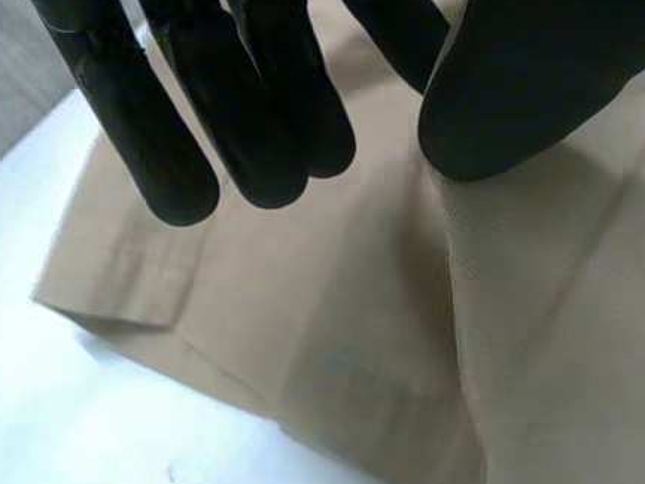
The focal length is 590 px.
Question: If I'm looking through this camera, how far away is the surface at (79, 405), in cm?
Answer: Its depth is about 30 centimetres.

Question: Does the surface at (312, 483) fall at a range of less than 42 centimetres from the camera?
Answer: yes

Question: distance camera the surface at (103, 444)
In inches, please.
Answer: I'd say 11 inches.

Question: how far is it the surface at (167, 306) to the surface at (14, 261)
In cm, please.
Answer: That's roughly 21 centimetres.

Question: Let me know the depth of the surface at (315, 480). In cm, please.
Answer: 21 centimetres from the camera.

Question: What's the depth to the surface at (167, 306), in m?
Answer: 0.30 metres or so.

